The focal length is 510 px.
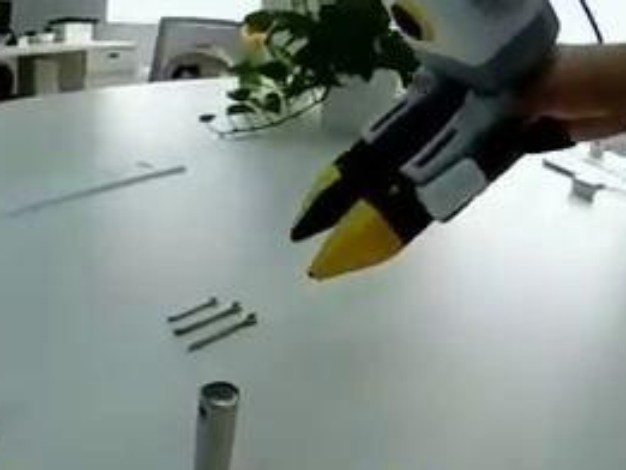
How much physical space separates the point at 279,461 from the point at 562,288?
0.357 m

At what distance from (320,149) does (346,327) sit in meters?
0.471

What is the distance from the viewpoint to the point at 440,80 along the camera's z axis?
26.9 cm

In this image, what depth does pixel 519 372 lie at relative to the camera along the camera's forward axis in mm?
311

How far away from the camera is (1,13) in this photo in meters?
2.963

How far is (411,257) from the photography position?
448mm

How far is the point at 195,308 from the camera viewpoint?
1.031 ft

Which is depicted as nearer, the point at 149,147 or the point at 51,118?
the point at 149,147

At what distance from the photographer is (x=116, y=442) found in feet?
0.662

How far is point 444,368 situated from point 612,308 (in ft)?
0.833

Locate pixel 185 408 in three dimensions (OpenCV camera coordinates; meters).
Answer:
(-0.060, 0.085, 0.231)

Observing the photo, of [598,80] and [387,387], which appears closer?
[598,80]

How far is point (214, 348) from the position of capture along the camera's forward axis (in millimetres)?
280

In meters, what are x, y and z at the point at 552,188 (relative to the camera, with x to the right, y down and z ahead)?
(0.444, -0.090, 0.856)

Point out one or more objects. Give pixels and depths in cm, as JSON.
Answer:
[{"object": "lone pin", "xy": [212, 447], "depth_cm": 16.1}, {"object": "cotter pins", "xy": [212, 320], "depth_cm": 30.7}, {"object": "potted plant", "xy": [327, 51], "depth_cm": 79.1}]

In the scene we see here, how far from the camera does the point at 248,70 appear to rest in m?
0.869

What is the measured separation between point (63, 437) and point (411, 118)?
0.240 m

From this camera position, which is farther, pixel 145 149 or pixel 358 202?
pixel 145 149
